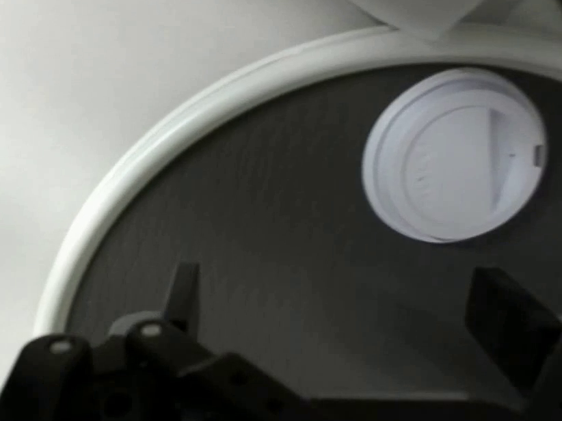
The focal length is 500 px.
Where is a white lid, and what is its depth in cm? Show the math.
Location: (455, 145)
Edge pixels: (395, 99), (512, 216)
Span in pixels = sqrt((512 - 395)^2 + (216 - 99)^2) = 165 px
True span: about 8.4 cm
Depth = focal length * true span / span in pixels = 500 * 8.4 / 165 = 25.5 cm
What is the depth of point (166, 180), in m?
0.27
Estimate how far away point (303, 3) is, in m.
0.25
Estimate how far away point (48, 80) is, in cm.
26.9
